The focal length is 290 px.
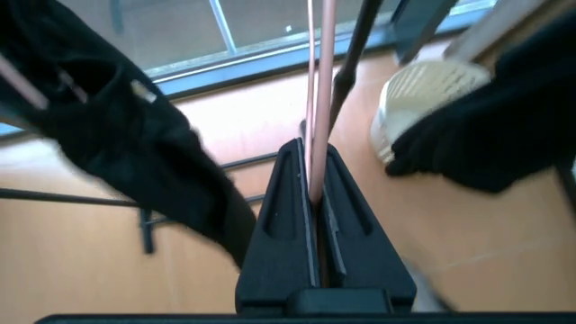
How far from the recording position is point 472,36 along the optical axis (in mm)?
876

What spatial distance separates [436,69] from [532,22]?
26.0cm

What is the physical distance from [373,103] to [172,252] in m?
1.005

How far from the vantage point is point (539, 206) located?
111.7 centimetres

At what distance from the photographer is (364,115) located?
1.218m

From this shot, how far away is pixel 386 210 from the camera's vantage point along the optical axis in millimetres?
1140

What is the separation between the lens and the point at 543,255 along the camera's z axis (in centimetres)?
108.0

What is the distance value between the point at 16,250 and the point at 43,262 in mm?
125

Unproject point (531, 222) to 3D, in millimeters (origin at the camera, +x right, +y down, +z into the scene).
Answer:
(947, 238, 1106)

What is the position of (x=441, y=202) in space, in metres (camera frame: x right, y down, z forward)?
(0.613, 0.165, 1.137)

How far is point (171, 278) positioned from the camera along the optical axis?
3.630 ft

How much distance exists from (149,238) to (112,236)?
0.505ft

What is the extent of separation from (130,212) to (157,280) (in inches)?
11.34

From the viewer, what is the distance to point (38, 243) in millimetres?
1148

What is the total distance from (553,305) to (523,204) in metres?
0.365

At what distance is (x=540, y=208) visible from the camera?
3.658 ft

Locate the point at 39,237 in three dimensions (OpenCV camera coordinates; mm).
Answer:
(-979, 305, 1152)

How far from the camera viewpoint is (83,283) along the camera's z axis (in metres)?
1.111
